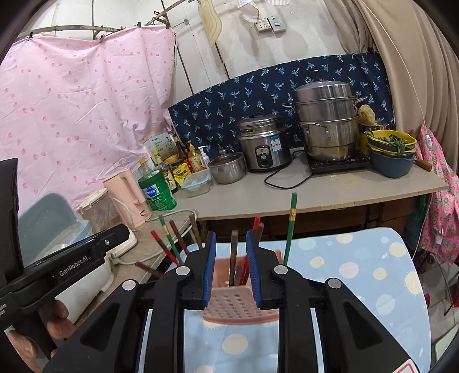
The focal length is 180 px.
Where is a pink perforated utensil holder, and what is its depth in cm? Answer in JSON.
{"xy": [231, 305], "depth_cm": 25.6}
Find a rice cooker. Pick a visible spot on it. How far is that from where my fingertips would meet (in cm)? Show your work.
Where the fingertips would meet: pixel (232, 241), depth ≈ 12.9 cm
Rice cooker: pixel (262, 136), depth ≈ 76.2 cm
Forward = object depth - fingertip depth = 76.2 - 12.9 = 63.3 cm
Right of the fingertips ≈ 14.0 cm
Down from the fingertips ≈ -28.7 cm
Total distance = √(forward² + right² + down²) = √(63.3² + 14.0² + (-28.7)²) = 70.9 cm
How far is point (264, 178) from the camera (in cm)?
80.5
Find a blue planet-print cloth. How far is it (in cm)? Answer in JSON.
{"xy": [372, 260], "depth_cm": 29.0}
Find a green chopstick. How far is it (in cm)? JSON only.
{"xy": [294, 194], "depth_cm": 23.1}
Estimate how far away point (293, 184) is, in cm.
67.7
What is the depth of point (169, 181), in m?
0.961
